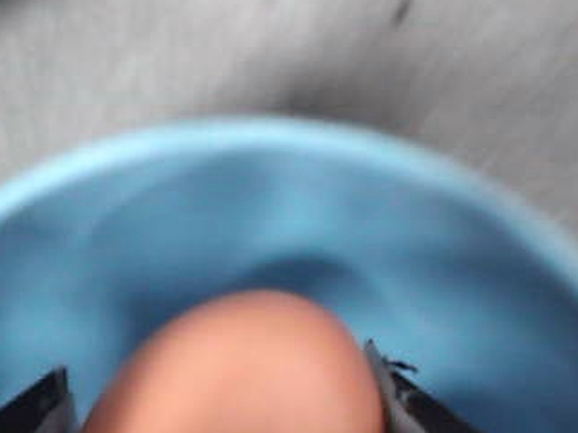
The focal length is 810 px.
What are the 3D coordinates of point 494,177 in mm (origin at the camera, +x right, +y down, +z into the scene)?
(41, -8, 170)

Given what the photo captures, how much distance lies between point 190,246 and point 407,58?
0.07m

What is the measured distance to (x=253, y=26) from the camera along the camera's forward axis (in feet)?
0.54

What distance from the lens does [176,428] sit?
0.326 ft

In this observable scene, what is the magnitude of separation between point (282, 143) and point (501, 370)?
0.185 feet

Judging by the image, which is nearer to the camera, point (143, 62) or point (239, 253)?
point (239, 253)

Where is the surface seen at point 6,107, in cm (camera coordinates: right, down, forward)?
(-5.5, -2.1, 15.6)

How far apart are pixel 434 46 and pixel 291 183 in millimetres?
70

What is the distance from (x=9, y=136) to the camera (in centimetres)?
15.6

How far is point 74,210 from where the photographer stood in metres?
0.11

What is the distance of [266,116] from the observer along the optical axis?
0.16 metres

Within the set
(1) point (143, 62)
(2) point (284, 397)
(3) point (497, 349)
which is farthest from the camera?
(1) point (143, 62)

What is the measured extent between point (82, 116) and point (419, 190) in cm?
7.5

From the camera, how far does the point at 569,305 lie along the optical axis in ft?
0.38

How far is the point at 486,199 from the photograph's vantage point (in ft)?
0.36

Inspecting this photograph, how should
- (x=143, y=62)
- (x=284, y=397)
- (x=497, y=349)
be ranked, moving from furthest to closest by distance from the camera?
(x=143, y=62)
(x=497, y=349)
(x=284, y=397)

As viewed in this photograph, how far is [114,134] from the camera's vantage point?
15.8 centimetres

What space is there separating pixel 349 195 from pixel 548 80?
0.08 meters

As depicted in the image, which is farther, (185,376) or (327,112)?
(327,112)

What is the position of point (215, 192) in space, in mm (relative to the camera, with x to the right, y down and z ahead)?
(-11, -4, 117)

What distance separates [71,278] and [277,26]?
0.232 ft

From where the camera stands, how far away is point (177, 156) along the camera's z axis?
104 mm

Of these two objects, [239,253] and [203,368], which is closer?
[203,368]
